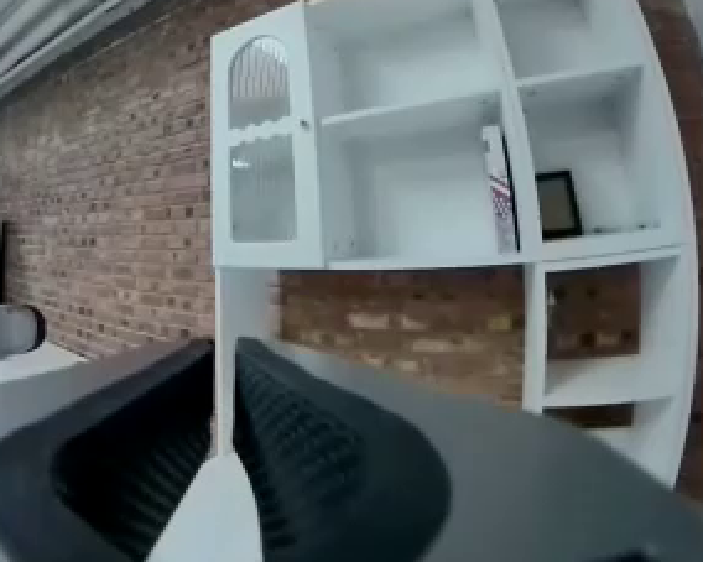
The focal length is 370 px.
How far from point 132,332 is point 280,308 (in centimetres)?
74.1

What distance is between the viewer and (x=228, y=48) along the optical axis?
81.0 centimetres

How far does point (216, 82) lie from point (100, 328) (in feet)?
4.294

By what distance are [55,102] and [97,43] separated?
491mm

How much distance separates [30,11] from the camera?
3.332 ft

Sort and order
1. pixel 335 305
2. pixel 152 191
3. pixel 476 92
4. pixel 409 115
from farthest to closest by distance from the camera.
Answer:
pixel 152 191 > pixel 335 305 > pixel 409 115 > pixel 476 92

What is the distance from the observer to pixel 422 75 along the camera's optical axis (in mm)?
921

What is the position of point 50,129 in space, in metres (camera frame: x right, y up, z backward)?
(-1.729, 0.796, -1.578)

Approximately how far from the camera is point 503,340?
101.8 cm

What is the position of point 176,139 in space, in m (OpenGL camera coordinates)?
(-0.665, 0.531, -1.272)

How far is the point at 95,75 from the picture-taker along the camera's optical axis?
1.413 metres

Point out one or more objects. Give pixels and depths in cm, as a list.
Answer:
- shelves (466, 142): 92.2 cm

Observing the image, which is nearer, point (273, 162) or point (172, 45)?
point (273, 162)

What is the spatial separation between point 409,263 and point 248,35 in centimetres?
67.7

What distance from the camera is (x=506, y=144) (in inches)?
29.40

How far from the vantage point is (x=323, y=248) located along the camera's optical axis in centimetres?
79.9

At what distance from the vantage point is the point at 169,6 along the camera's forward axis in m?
1.223

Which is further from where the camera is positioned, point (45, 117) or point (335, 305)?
point (45, 117)
